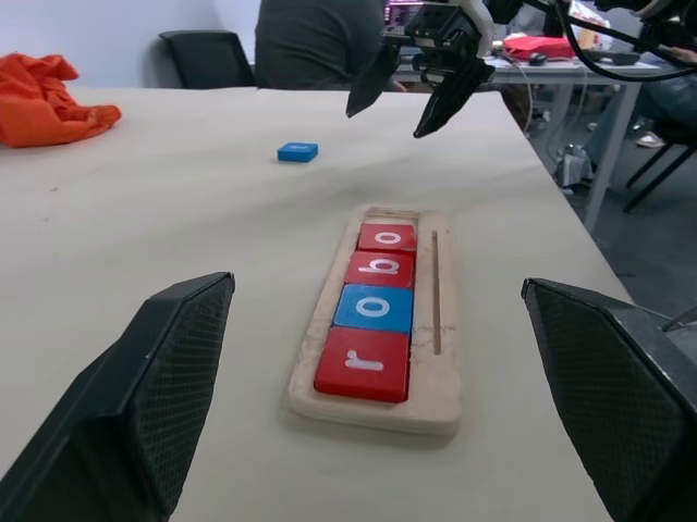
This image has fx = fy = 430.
**How far from the camera would you say the seated person at (317, 41) is? In inches, please. A rough figure will do.**
44

**Less than 75 inches from the camera: is that where the spot at pixel (178, 60) is?**
Yes.

**From the camera, how far is the spot at pixel (465, 29)? In inches, please. A rough figure will do.**
12

